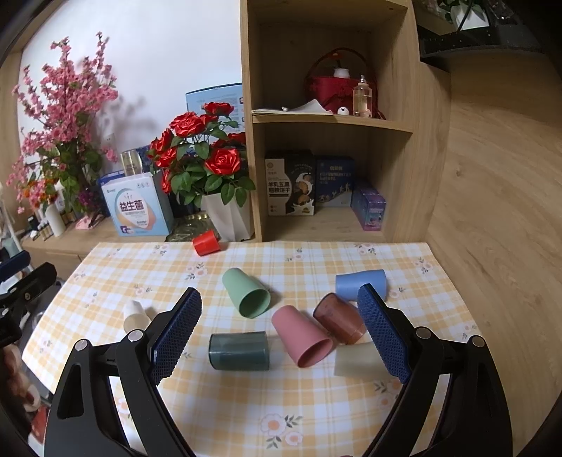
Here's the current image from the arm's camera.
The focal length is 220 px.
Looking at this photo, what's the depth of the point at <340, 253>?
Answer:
roughly 57.3 cm
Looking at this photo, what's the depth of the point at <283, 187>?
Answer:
roughly 74.7 cm
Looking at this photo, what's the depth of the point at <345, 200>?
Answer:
roughly 83.9 cm
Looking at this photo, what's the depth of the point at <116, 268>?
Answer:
roughly 53.6 cm
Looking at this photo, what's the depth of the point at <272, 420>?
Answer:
roughly 23.7 cm
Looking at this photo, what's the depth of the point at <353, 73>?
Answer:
roughly 57.1 cm
